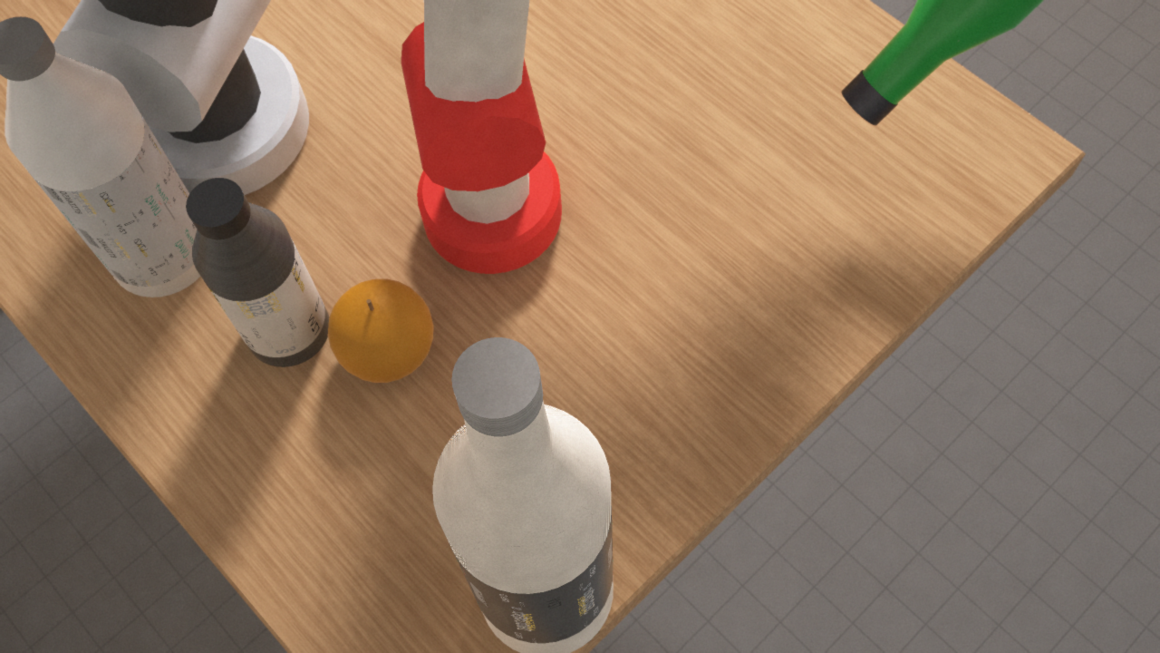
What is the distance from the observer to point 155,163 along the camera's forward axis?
0.68 meters

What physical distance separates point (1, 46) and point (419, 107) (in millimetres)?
208

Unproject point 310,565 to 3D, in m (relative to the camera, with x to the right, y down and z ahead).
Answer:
(-0.155, 0.137, 0.683)

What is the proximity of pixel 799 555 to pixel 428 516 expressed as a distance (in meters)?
0.74

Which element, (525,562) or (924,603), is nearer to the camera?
(525,562)

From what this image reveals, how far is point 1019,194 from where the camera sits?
0.78 meters

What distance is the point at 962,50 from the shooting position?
68.2 centimetres

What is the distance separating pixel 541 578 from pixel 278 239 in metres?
0.26

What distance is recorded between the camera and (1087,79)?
1605 millimetres

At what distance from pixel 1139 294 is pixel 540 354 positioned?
3.343 ft

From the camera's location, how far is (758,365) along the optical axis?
729mm

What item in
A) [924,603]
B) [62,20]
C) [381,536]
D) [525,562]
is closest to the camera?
[525,562]

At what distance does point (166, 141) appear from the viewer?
0.77 metres

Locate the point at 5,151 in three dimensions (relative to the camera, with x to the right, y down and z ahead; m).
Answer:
(-0.395, -0.120, 0.816)

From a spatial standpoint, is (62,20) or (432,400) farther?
(62,20)

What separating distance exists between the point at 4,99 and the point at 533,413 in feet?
2.00

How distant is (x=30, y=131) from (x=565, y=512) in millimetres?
360

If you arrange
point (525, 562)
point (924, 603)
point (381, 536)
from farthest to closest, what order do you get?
point (924, 603) → point (381, 536) → point (525, 562)

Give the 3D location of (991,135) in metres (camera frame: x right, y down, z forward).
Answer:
(0.276, -0.128, 0.797)

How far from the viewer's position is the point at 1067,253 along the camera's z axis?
1.49 m

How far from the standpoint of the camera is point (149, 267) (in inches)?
28.74

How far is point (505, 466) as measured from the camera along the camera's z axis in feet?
1.44
